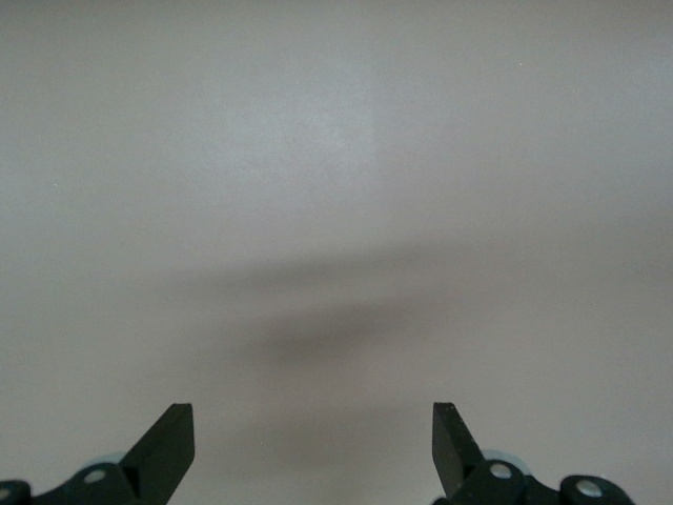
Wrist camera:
- Any idea how far the spot at pixel (634, 141) is from the spot at pixel (80, 242) (cm)? Answer in JSON.
- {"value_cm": 68.8}
- Distance between the spot at pixel (627, 330) and the spot at pixel (391, 125) please
Give it in cm. Answer in JSON.
- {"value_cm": 41.6}
- What's the camera depth reading for the spot at pixel (94, 139) (cm)? Answer in JSON.
- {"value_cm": 47.1}
- distance from camera to the spot at pixel (391, 125) (cm)? Answer in JSON.
- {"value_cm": 48.2}
- Looking at this photo, what's the depth of the spot at pixel (80, 242) (cm)? Answer in JSON.
- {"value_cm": 49.1}
